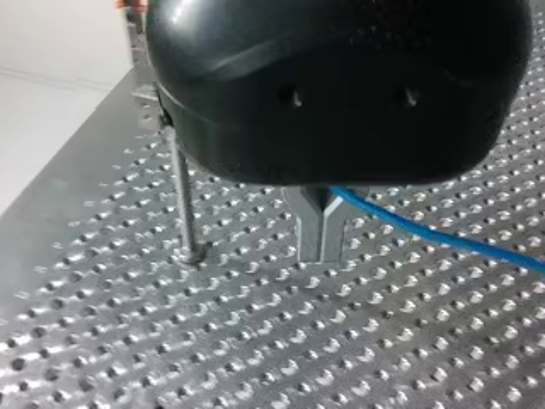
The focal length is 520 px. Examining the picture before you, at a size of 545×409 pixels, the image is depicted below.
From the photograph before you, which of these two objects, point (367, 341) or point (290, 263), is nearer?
point (367, 341)

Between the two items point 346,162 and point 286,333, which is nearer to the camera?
point 346,162

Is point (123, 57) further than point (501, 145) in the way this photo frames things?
Yes

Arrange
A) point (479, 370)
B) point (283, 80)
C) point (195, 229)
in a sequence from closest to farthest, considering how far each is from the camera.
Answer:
point (283, 80), point (479, 370), point (195, 229)

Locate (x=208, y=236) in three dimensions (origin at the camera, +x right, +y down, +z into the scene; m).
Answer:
(-0.043, 0.021, 0.350)

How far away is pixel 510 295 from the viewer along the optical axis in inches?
12.84

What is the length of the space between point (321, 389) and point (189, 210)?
0.414 feet

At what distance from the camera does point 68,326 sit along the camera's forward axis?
0.979 ft

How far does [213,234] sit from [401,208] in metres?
0.137

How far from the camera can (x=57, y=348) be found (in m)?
0.288

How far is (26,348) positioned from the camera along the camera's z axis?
288 millimetres

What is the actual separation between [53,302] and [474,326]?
254 mm

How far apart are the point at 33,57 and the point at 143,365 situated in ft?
5.169

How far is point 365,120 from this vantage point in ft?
0.277

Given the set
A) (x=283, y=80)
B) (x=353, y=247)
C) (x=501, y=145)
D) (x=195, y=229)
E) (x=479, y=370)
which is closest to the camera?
(x=283, y=80)

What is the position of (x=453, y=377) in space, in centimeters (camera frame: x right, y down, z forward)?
(10.1, 9.6, 28.6)

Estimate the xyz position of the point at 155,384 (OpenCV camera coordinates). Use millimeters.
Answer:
(-62, 96, 276)

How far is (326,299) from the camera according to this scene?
0.320 m

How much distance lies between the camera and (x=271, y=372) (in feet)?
0.930

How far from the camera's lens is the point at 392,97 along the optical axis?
8.1 cm

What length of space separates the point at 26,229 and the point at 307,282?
7.47 inches

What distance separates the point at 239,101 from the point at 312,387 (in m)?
0.229

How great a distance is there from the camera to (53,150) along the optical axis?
4.787 feet
